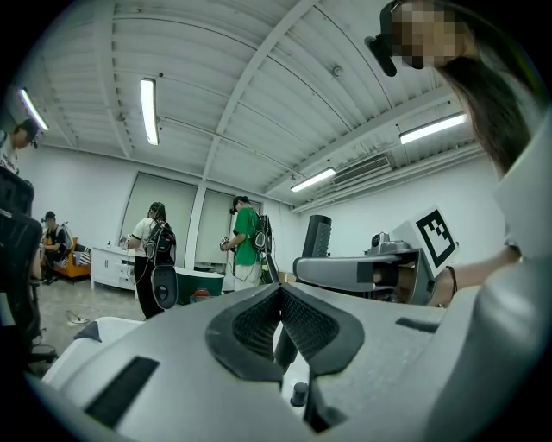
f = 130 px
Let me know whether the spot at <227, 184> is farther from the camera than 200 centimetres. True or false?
True.
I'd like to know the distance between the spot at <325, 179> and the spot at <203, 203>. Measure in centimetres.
311.9 centimetres.
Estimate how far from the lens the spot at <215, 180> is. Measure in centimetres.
299.8 centimetres.
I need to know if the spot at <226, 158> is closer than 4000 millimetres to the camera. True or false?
True.
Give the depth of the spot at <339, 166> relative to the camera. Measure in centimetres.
261.3 centimetres.
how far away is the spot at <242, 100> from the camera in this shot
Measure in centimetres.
135.5 centimetres.
